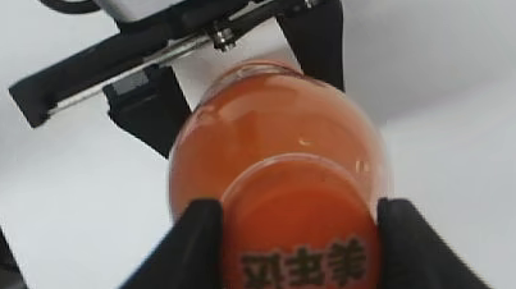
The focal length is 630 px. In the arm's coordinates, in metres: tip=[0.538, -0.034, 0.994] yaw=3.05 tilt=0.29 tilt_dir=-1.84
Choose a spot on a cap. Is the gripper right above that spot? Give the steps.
Cap: at (298, 267)
Where the gripper would land: (301, 248)
Offset right in the image ≈ -0.002 m
Offset up in the image ≈ 0.000 m
Image right, in the arm's axes = (cos(yaw), sin(yaw)) = (cos(3.05), sin(3.05)) = (-0.996, 0.091)
Image up, in the arm's axes = (-sin(yaw), cos(yaw)) = (-0.091, -0.996)
Move = offset right · image right + offset up · image up = -0.002 · (-0.996, 0.091) + 0.000 · (-0.091, -0.996) = (0.002, 0.000) m
New position = tip + move = (0.538, -0.034) + (0.002, 0.000) = (0.540, -0.034) m
Length of the move = √(0.002² + 0.000²) = 0.002 m
Lined up (within 0.02 m)? 0.002 < 0.02, so yes
